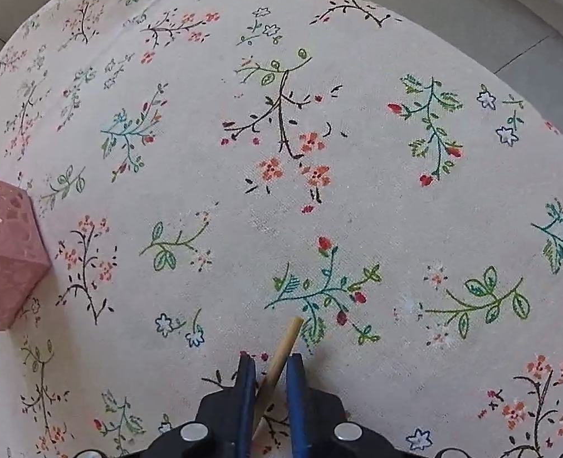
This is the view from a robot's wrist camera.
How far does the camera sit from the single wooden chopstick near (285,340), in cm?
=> 12 centimeters, roughly.
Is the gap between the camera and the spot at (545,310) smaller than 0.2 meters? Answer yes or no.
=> yes
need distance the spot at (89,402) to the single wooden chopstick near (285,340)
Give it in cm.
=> I get 11 centimeters.
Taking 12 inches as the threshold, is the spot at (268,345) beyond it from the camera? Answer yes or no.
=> no
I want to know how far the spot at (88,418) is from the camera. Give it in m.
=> Close to 0.13 meters.
